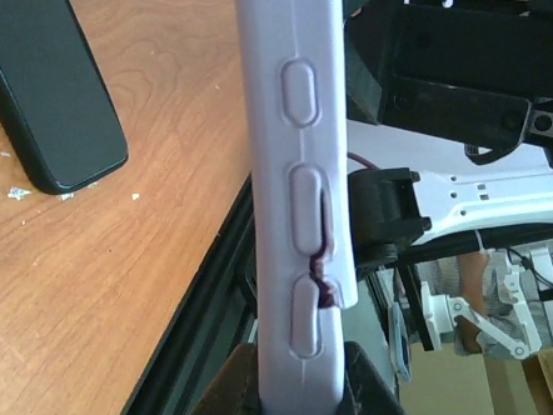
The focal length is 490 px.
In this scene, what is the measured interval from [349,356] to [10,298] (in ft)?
0.652

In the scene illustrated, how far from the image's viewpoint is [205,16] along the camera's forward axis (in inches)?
20.04

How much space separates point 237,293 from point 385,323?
0.665 metres

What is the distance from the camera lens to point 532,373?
3595mm

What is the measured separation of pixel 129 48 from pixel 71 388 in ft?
0.777

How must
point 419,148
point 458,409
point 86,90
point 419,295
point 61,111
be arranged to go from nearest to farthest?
point 61,111
point 86,90
point 419,148
point 419,295
point 458,409

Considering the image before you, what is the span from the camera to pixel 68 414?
9.31 inches

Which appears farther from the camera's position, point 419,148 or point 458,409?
point 458,409

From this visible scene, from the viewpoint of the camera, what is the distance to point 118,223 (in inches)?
11.97

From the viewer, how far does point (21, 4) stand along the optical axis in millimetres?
251

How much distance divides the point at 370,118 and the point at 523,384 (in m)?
3.949

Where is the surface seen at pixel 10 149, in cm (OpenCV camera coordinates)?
(-13.0, -2.9, 24.1)

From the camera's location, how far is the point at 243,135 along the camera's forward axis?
0.530 m

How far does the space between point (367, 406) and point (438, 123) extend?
0.466ft

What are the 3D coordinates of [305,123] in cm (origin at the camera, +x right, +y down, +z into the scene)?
(0.3, -1.0, 5.6)

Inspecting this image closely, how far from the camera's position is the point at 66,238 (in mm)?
262

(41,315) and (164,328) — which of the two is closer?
(41,315)

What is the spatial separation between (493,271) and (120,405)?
72.9cm

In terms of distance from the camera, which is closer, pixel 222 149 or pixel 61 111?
pixel 61 111

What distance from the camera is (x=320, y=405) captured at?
68 mm

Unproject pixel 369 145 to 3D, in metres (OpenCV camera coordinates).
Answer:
(0.148, -0.098, 0.771)

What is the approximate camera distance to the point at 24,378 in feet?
0.721

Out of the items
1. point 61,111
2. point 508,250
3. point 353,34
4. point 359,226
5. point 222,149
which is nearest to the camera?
point 353,34
